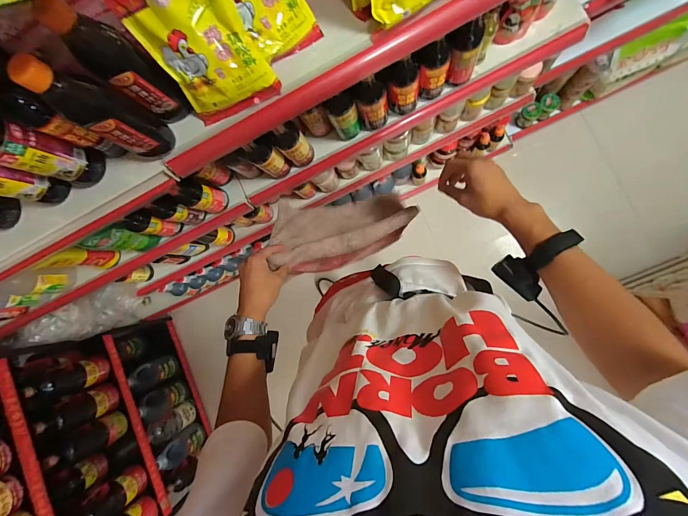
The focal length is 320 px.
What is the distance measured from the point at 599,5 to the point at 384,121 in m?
0.577

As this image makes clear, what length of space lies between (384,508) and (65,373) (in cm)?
146.8

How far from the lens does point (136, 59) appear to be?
44.5 centimetres

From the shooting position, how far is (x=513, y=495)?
167 mm

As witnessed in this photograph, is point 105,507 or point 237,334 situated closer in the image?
point 237,334

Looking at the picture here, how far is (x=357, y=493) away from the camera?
190 mm

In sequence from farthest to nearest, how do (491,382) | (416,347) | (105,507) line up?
(105,507)
(416,347)
(491,382)

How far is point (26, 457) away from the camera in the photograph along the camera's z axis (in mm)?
952

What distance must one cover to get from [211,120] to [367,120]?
0.369 metres

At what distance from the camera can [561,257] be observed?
1.375ft

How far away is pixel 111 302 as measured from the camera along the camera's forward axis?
116.6 cm

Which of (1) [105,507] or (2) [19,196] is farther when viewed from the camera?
(1) [105,507]

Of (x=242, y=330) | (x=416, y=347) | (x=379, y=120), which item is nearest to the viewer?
(x=416, y=347)

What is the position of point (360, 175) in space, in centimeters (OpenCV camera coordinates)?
(5.6, -28.9, 113.2)

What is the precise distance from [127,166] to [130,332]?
1.357 metres

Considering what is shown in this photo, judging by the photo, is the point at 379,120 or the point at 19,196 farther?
the point at 379,120

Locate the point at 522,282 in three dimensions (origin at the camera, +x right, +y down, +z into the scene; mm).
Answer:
(259, 36, 468)

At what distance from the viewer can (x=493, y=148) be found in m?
1.358

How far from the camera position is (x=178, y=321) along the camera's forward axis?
178.0cm

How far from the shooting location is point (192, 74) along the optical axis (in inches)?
18.55

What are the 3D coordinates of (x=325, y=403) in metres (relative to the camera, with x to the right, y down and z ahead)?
(-0.016, 0.124, 0.277)

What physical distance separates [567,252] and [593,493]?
330mm

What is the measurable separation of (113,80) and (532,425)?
602mm
